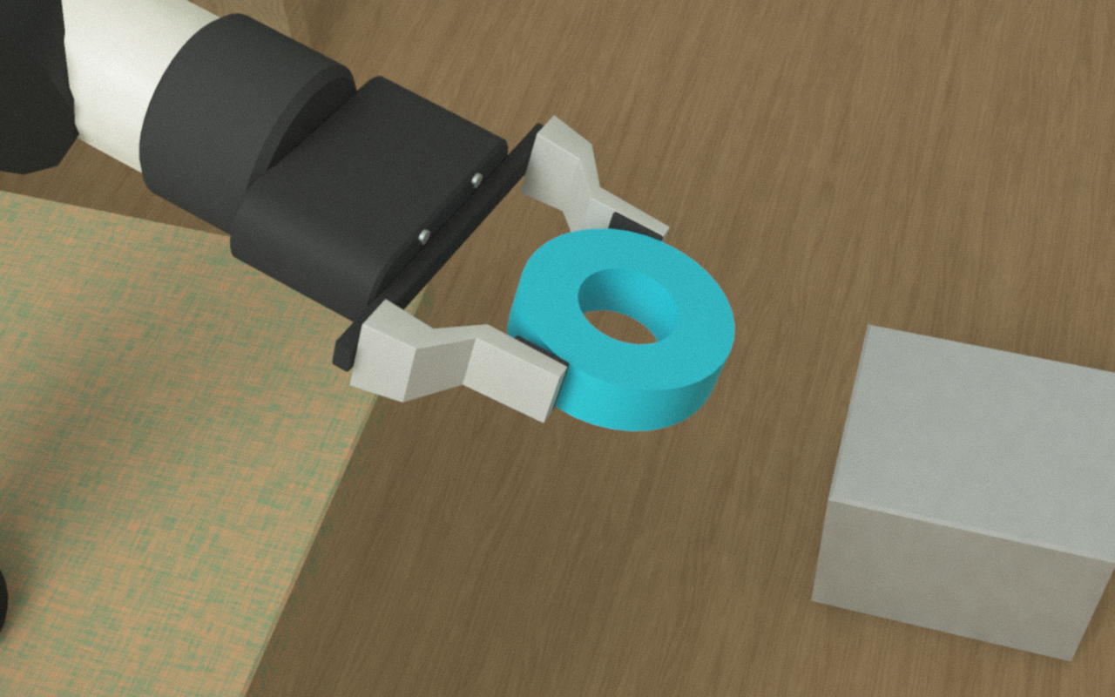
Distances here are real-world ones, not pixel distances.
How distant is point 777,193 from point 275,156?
182.4 centimetres

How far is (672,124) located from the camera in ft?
7.713

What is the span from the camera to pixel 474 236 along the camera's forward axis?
2234mm

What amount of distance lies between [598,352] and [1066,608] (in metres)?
1.382

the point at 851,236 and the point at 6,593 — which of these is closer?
the point at 6,593

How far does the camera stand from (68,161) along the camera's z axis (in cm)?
236.3

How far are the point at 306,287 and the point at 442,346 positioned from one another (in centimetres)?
5.2

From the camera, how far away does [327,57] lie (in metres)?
0.504

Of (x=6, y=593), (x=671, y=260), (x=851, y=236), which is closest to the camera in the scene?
(x=671, y=260)

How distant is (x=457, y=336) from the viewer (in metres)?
0.458

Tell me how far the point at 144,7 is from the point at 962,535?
132.1 cm

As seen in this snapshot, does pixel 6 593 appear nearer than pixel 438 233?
No

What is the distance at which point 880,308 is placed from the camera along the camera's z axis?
83.50 inches

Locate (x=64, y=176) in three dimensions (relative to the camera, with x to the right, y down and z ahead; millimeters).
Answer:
(-730, -254, 2344)

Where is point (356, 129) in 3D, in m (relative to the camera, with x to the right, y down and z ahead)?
(-0.064, -0.070, 0.504)

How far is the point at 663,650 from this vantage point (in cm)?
183.1

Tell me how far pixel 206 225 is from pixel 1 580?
146.6cm

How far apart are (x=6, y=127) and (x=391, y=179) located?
13.1 cm

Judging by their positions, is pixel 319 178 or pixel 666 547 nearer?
pixel 319 178

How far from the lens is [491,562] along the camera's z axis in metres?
1.912

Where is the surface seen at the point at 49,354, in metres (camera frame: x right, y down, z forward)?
(-0.309, 0.003, 0.963)

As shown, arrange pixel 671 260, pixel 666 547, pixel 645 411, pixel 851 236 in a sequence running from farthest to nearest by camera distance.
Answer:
pixel 851 236
pixel 666 547
pixel 671 260
pixel 645 411

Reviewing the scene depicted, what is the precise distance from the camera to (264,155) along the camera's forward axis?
0.480 meters
